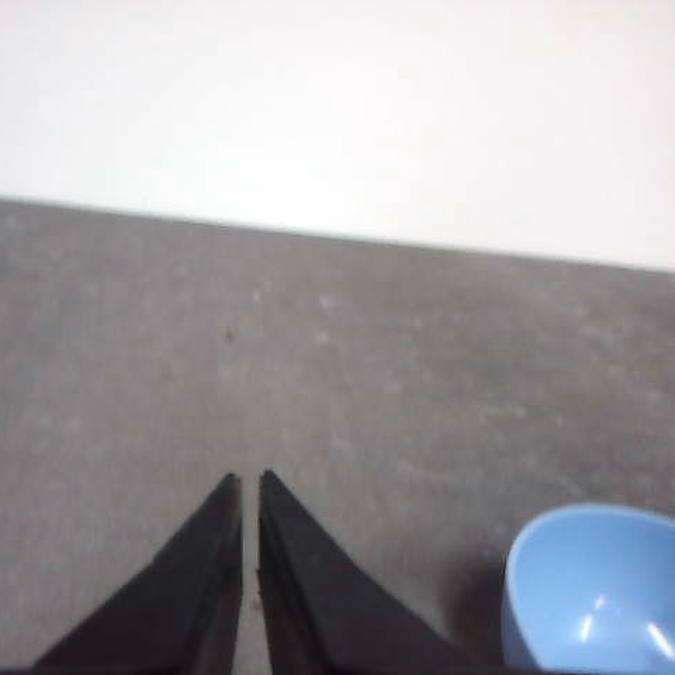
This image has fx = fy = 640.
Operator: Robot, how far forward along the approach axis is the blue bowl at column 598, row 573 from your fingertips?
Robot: 12 cm along the approach axis.
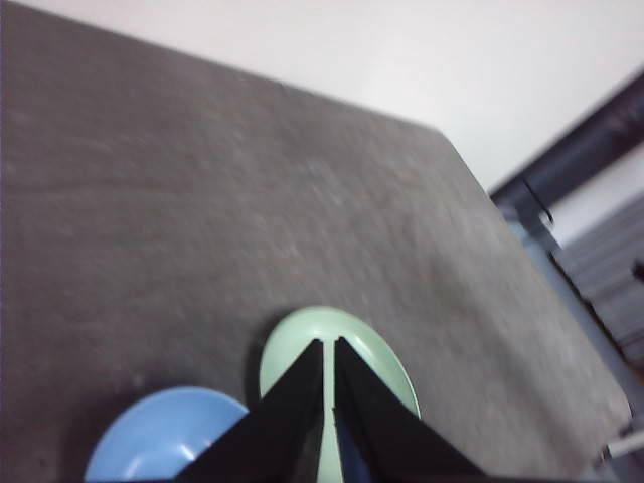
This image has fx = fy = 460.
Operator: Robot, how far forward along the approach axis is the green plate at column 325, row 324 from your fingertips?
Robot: 35 cm along the approach axis.
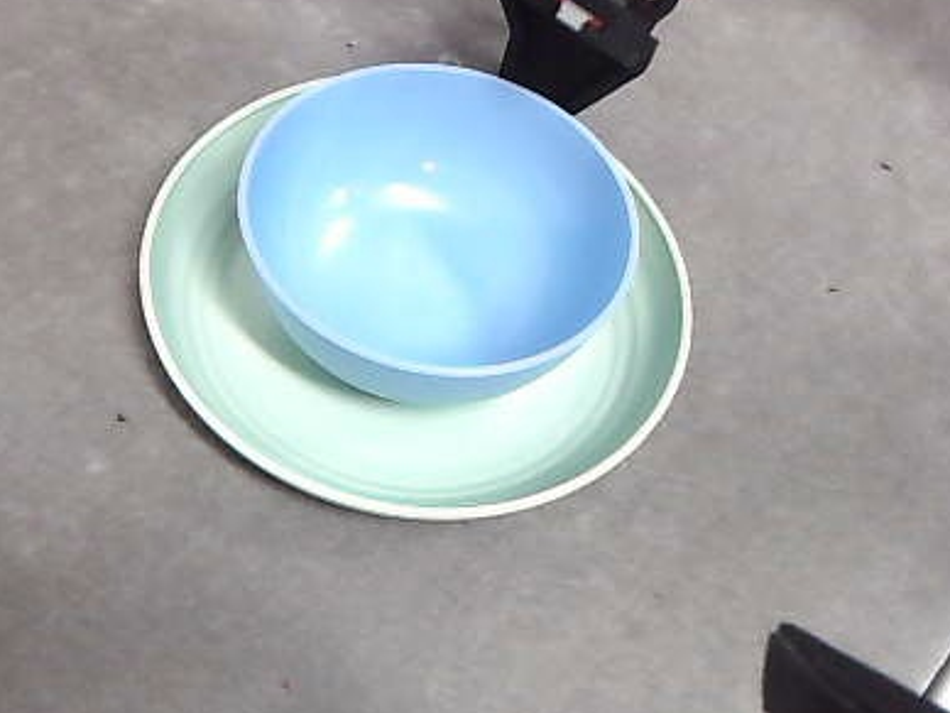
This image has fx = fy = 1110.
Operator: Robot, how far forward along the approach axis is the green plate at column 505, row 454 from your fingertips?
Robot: 25 cm along the approach axis.
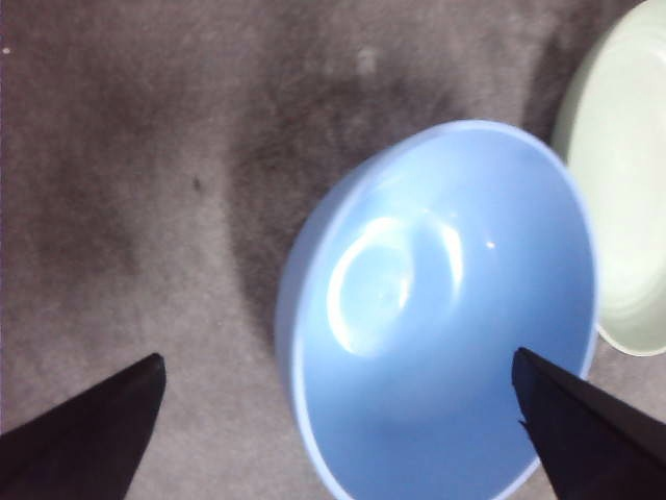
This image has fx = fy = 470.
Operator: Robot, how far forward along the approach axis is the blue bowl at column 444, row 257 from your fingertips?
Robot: 9 cm along the approach axis.
